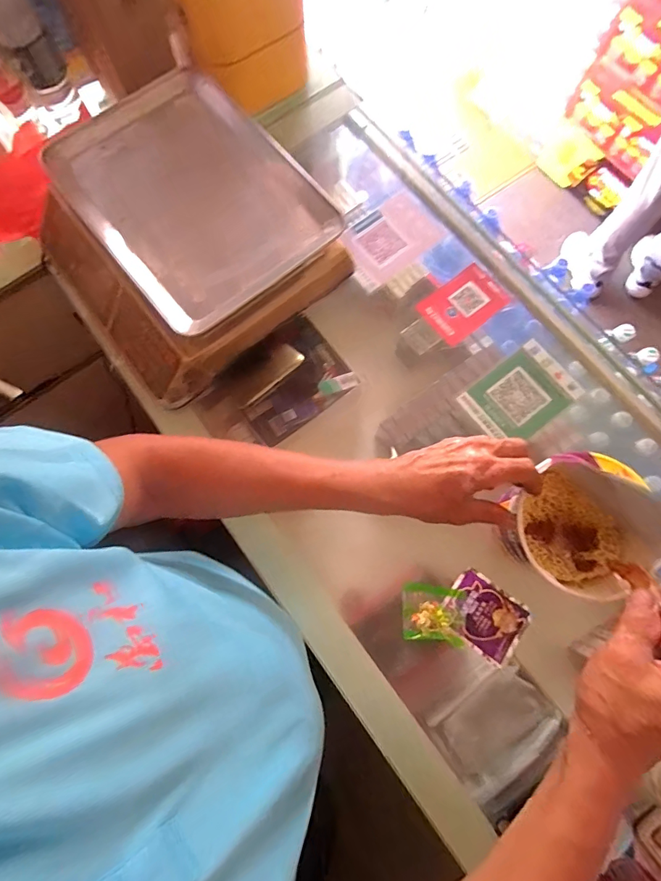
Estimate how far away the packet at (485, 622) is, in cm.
48.8
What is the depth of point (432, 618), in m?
0.482
